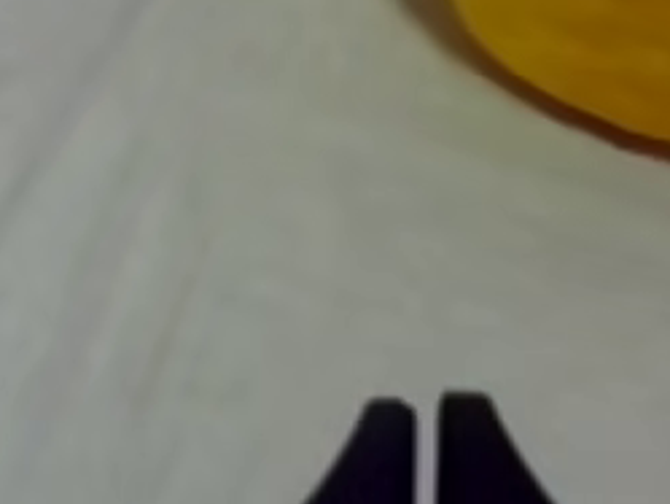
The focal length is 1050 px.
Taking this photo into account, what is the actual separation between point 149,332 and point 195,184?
0.046m

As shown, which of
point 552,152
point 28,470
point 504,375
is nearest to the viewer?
point 28,470

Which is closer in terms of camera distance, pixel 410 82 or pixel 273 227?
pixel 273 227

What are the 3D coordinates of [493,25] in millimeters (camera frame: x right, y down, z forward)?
(46, -66, 297)

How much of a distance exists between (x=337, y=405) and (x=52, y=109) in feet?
0.392

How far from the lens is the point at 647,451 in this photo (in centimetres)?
26.3

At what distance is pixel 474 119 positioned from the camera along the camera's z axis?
1.012 feet

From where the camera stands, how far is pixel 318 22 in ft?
1.047

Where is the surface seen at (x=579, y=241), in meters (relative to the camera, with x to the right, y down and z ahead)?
(0.069, -0.003, 0.292)

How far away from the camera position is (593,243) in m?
0.292

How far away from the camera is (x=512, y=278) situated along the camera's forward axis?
28.4 centimetres

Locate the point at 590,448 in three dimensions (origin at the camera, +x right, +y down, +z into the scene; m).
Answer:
(0.066, 0.051, 0.262)

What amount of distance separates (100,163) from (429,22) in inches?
4.41

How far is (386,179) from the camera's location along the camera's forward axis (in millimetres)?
295

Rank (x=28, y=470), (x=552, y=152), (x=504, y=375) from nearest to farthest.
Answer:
(x=28, y=470) → (x=504, y=375) → (x=552, y=152)

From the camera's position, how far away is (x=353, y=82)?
0.309m

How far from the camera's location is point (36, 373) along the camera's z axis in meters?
0.257

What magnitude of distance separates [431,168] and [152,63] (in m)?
0.089

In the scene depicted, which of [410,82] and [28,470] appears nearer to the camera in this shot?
[28,470]

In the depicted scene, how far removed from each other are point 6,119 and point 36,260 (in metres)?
0.047

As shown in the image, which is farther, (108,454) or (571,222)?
(571,222)

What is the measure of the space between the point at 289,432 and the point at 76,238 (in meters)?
0.078

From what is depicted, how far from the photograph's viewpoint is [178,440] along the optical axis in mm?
252
